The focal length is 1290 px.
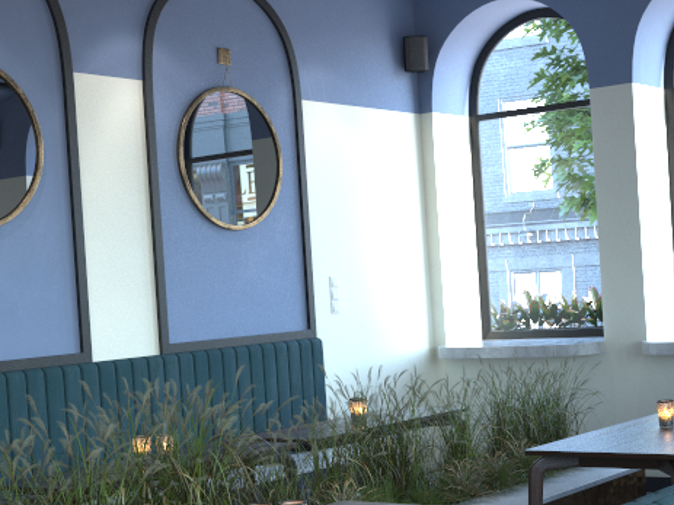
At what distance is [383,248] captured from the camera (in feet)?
29.4

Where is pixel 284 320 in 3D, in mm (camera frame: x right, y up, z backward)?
(-322, -429, -8162)

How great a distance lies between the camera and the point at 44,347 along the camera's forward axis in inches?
267

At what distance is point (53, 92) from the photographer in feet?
22.8

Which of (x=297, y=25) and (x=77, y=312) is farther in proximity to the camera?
(x=297, y=25)

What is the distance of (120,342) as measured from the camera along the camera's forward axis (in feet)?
23.5

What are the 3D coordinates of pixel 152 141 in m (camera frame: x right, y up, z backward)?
(-1.02, 0.61, -7.40)

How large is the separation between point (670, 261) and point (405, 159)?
2013mm

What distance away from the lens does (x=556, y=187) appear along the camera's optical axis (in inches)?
363

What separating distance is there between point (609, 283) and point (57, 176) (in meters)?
3.61

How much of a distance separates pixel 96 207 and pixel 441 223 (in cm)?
301

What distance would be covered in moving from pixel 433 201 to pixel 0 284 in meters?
3.62

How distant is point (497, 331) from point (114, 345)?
3423 mm

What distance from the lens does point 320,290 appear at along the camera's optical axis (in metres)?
8.44

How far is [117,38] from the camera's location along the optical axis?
23.9 feet

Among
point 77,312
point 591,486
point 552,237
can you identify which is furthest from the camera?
point 552,237

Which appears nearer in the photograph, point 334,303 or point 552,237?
point 334,303

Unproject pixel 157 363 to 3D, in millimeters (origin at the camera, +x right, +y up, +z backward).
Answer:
(-974, -611, -7249)

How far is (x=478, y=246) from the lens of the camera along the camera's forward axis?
965cm

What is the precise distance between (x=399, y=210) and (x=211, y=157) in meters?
1.82

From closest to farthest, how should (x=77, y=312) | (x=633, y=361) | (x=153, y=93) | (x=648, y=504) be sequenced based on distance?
(x=648, y=504)
(x=77, y=312)
(x=153, y=93)
(x=633, y=361)

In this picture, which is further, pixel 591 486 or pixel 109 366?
pixel 109 366

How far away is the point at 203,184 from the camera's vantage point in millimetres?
7690
